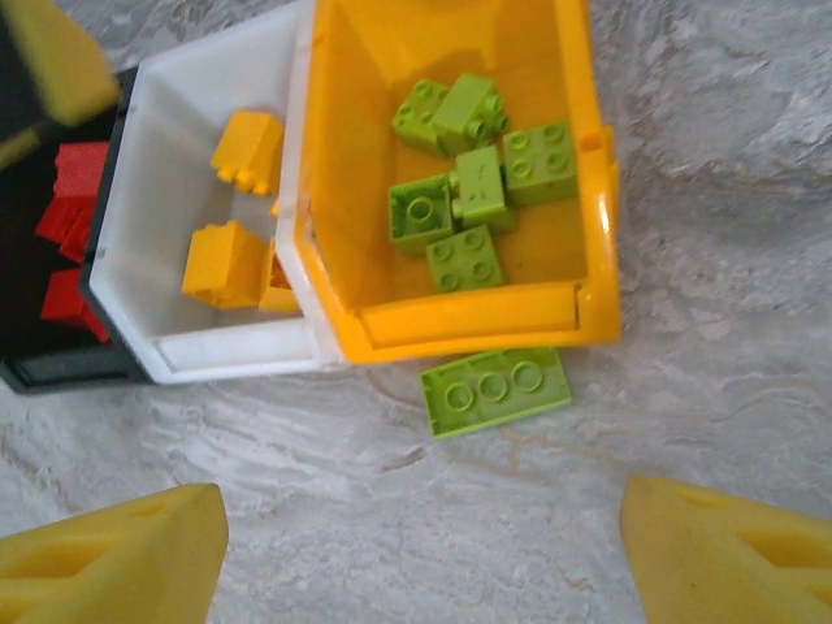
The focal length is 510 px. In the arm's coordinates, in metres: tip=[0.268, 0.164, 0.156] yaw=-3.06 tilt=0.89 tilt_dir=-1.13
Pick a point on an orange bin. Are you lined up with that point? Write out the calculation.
Orange bin: pixel (468, 320)
Going straight down, the gripper lands at: (554, 505)
Error right in the image: about -0.020 m
Error up in the image: about 0.072 m
Image right, in the arm's axes = (cos(yaw), sin(yaw)) = (cos(-3.06), sin(-3.06)) = (-0.997, -0.082)
Image up, in the arm's axes = (-sin(yaw), cos(yaw)) = (0.082, -0.997)
Move = error right * image right + error up * image up = -0.020 * (-0.997, -0.082) + 0.072 * (0.082, -0.997) = (0.026, -0.070) m
New position = tip + move = (0.268, 0.164) + (0.026, -0.070) = (0.294, 0.094) m
Length of the move = sqrt(0.026^2 + (-0.070)^2) = 0.075 m
Lined up (within 0.02 m)? 0.075 >= 0.02, so no
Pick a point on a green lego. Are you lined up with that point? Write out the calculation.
Green lego: pixel (498, 388)
Going straight down, the gripper lands at: (554, 505)
Error right in the image: about -0.017 m
Error up in the image: about 0.050 m
Image right, in the arm's axes = (cos(yaw), sin(yaw)) = (cos(-3.06), sin(-3.06)) = (-0.997, -0.082)
Image up, in the arm's axes = (-sin(yaw), cos(yaw)) = (0.082, -0.997)
Move = error right * image right + error up * image up = -0.017 * (-0.997, -0.082) + 0.050 * (0.082, -0.997) = (0.021, -0.048) m
New position = tip + move = (0.268, 0.164) + (0.021, -0.048) = (0.289, 0.116) m
Length of the move = sqrt(0.021^2 + (-0.048)^2) = 0.052 m
Lined up (within 0.02 m)? 0.052 >= 0.02, so no
